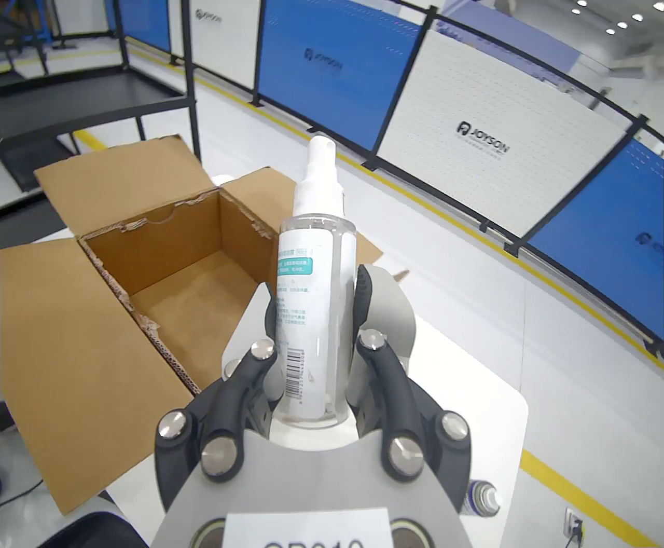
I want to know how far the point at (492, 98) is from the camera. The point at (492, 98) sits 1.67 m from the camera.
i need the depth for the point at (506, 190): Looking through the camera, the point at (506, 190) is about 1.95 m away.
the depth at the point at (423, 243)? The camera depth at the point at (423, 243) is 1.87 m.
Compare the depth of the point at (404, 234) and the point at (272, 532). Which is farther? Of the two, the point at (404, 234) and the point at (272, 532), the farther is the point at (404, 234).
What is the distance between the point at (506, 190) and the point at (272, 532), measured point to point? A string stretched from the point at (506, 190) to the point at (272, 532) would measure 2.50 m.
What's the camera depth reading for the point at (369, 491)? The distance from the camera to the point at (369, 491) is 0.05 m.
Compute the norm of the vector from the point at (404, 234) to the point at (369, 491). The distance of the point at (404, 234) from the point at (369, 491) is about 1.94 m.
